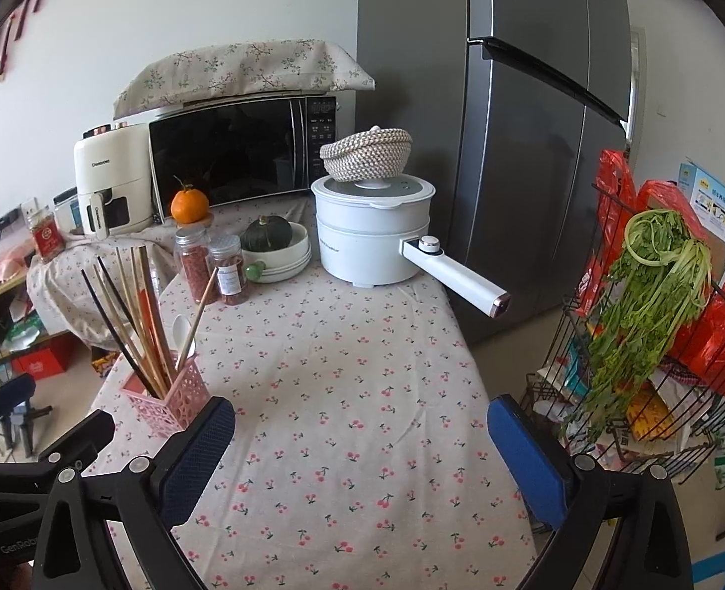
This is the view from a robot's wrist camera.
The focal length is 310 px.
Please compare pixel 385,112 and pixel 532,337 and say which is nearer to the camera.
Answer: pixel 385,112
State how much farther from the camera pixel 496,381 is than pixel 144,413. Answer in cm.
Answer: about 50.5 centimeters
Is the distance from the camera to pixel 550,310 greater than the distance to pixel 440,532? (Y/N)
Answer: Y
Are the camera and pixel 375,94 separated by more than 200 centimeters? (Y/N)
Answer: N
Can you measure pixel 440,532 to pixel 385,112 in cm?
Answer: about 92.7 centimeters
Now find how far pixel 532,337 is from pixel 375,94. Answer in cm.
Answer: about 93.2 centimeters
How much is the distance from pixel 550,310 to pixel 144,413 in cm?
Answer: about 125.6 centimeters
